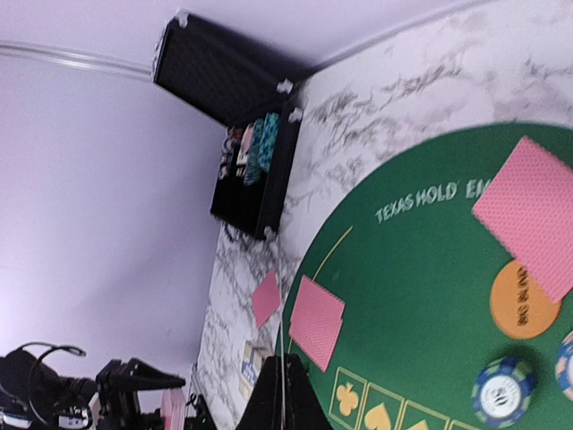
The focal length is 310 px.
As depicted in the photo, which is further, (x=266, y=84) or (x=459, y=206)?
(x=266, y=84)

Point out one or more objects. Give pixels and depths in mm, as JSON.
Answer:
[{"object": "orange disc", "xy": [524, 299], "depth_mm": 139}]

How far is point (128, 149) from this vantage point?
2.127 ft

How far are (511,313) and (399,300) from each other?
99mm

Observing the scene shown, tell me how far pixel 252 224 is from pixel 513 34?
423 mm

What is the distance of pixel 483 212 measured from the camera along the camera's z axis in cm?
17.7

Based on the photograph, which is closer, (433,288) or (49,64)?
(433,288)

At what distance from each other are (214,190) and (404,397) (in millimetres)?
637

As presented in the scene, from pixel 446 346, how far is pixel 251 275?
0.373 metres

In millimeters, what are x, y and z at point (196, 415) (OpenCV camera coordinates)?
(-203, 496, 626)

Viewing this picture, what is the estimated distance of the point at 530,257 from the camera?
0.464 feet

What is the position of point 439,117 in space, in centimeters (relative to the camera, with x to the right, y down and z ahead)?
(13.4, -7.9, 22.7)

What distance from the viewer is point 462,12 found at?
205 mm

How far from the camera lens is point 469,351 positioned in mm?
165

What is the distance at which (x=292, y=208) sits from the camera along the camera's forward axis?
1.417ft

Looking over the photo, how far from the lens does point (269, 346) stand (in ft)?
1.360

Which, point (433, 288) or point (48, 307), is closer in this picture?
point (433, 288)

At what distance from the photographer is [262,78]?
41.4cm
